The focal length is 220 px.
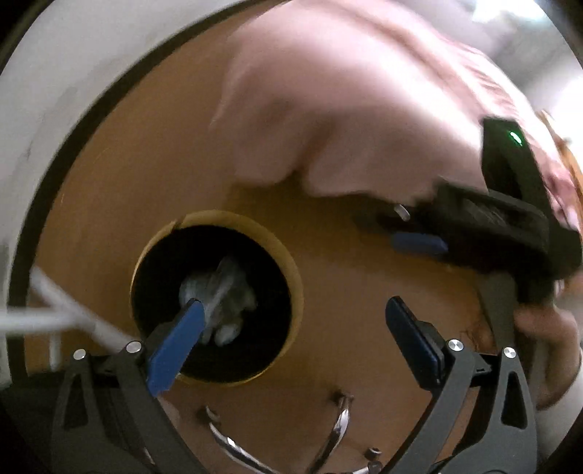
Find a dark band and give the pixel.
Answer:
[69,146]

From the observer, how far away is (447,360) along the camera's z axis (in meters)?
0.060

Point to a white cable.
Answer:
[67,318]

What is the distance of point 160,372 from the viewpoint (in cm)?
6.1

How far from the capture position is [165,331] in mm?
78

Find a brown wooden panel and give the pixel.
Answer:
[139,175]

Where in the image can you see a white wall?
(65,54)

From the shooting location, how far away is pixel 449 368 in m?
0.054

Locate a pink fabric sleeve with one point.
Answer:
(345,101)

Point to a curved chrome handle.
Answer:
[336, 430]

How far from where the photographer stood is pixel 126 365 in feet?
0.168
